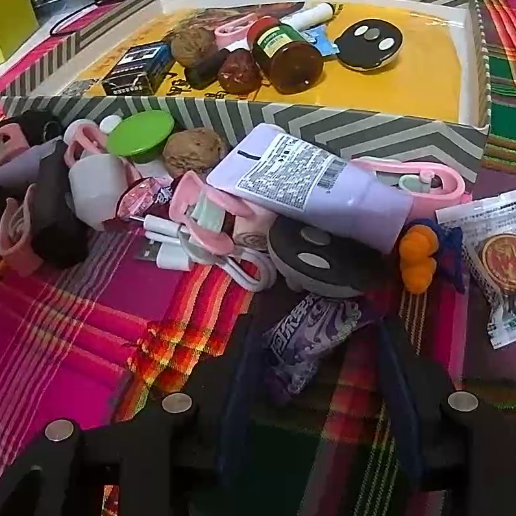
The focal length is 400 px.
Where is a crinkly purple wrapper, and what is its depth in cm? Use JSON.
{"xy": [311, 327], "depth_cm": 11.9}
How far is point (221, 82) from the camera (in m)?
0.22
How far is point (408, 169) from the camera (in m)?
0.16
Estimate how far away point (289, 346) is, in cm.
11.6
